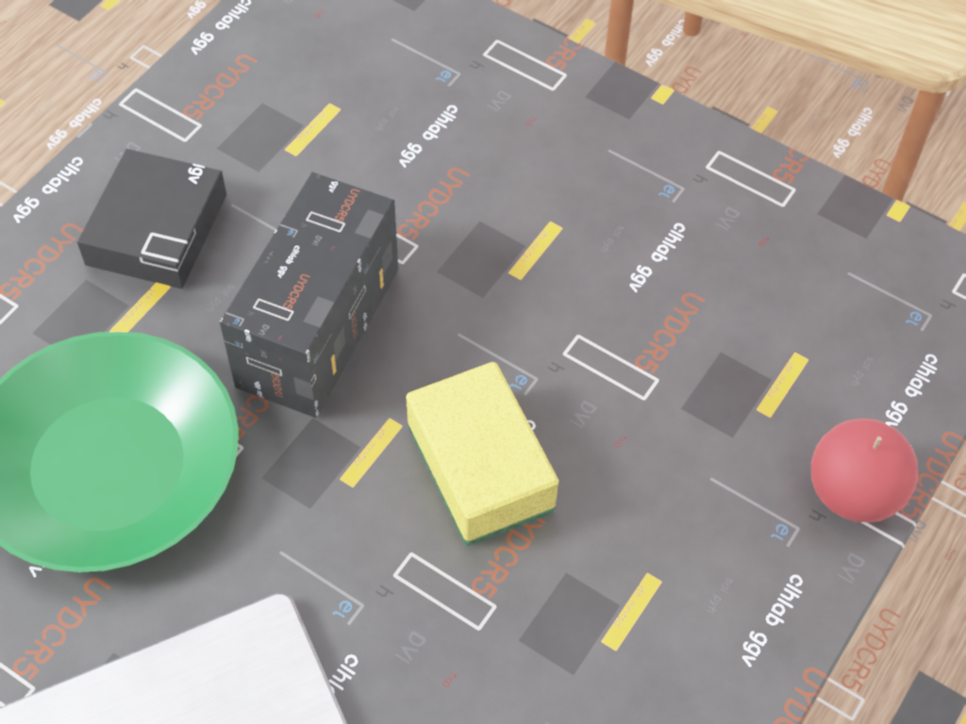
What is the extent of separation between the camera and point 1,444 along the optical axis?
914mm

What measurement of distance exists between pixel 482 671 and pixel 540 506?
4.01 inches

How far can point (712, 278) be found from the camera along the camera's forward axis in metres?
1.003

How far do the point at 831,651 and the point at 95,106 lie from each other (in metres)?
1.690

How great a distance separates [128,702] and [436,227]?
0.371 meters

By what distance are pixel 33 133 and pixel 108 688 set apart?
1562mm

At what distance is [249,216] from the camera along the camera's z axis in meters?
1.025

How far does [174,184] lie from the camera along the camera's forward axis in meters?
1.004

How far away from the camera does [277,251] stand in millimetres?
917

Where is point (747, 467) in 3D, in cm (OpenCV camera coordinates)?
(16.0, 6.4, 92.9)

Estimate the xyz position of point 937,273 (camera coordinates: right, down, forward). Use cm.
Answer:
(29.9, -5.8, 100.8)

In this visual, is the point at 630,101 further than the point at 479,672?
Yes

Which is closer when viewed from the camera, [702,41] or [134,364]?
[134,364]

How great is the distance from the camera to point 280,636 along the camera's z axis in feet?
2.800

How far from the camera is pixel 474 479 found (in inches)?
34.54

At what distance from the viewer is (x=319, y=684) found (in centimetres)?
83.9

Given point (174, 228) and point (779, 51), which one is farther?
point (779, 51)

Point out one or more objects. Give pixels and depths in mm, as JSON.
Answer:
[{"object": "sponge", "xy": [481, 453], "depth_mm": 886}]
